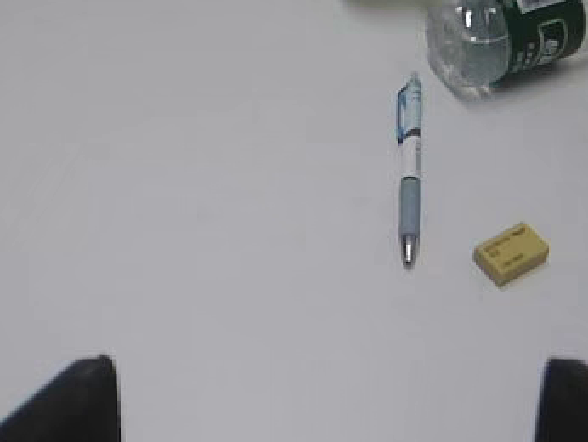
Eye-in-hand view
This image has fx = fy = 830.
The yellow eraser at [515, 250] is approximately 2cm in width.
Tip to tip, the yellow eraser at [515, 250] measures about 3cm.
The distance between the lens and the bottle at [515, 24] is 49cm.
